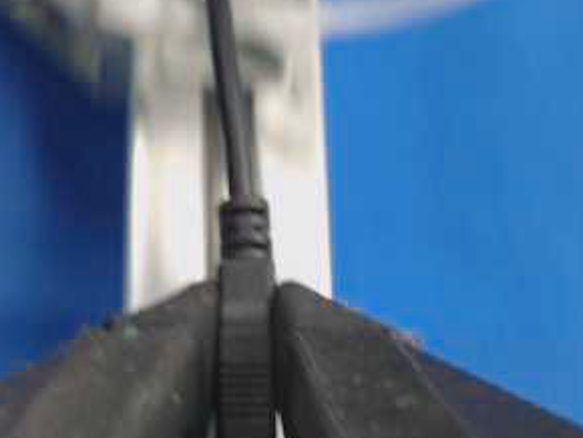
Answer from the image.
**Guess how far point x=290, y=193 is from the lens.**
190 millimetres

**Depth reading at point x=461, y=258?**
224 millimetres

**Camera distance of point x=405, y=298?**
219 millimetres

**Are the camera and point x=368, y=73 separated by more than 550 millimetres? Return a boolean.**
false

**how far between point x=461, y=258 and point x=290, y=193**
46 millimetres

